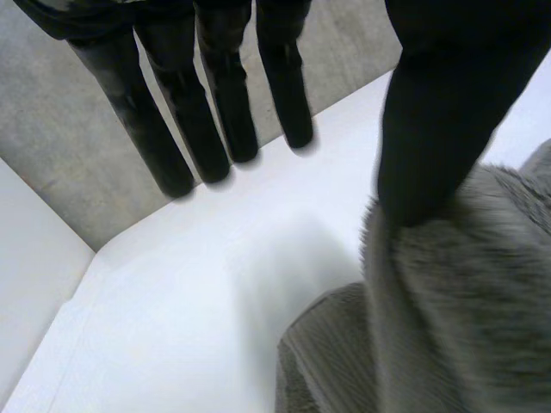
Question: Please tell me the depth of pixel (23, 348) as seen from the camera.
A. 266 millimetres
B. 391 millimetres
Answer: B.

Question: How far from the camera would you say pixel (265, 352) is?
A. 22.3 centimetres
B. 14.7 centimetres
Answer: A.

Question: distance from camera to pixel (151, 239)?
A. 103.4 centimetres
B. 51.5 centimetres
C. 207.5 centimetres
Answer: B.

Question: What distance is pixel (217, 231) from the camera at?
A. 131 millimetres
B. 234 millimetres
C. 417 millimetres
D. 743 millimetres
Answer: C.

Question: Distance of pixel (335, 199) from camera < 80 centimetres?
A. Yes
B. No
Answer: A.

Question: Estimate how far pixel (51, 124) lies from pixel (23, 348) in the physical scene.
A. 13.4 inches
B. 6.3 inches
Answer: A.

